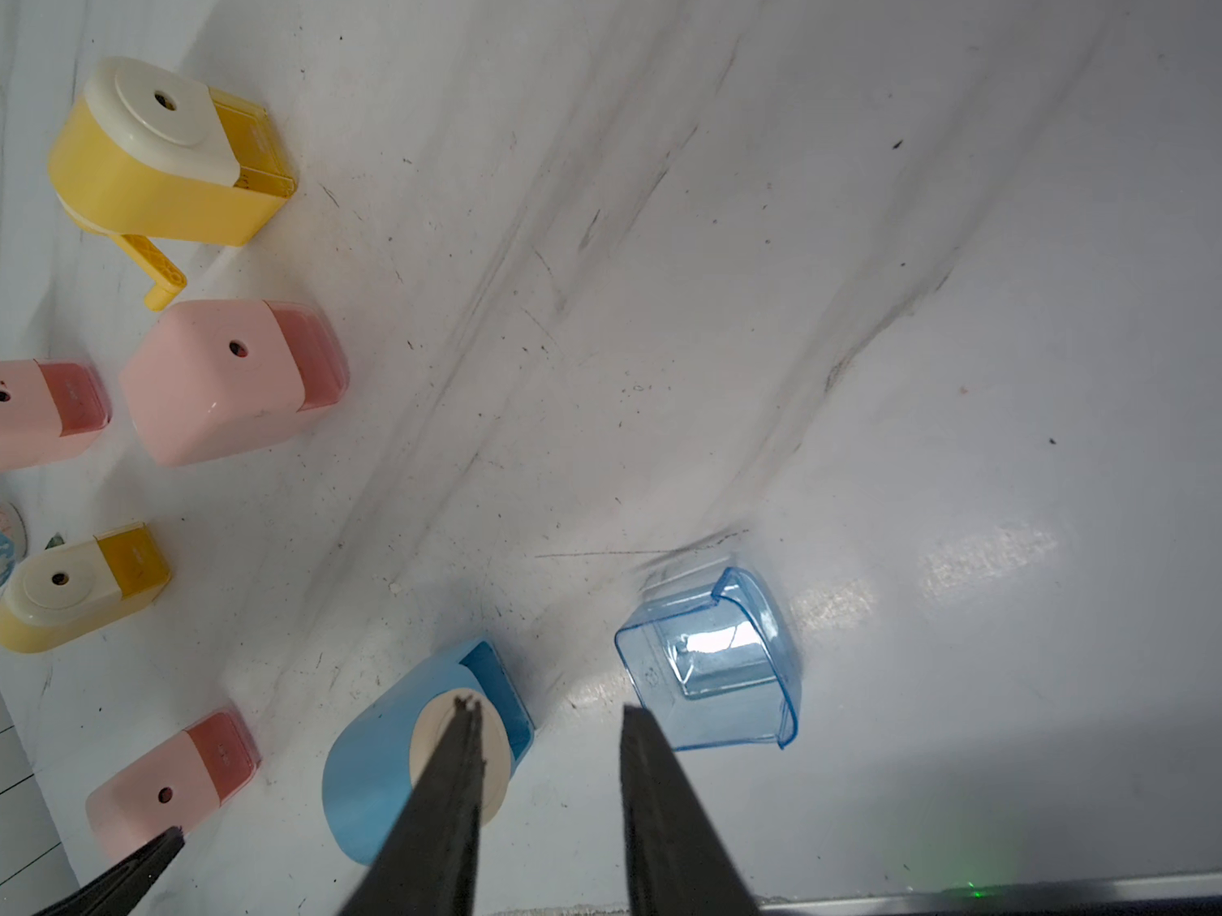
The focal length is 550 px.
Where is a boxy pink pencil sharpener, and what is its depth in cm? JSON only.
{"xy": [180, 782], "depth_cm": 35.9}
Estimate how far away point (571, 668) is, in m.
0.265
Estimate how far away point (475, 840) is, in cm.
8.8
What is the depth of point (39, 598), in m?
0.345
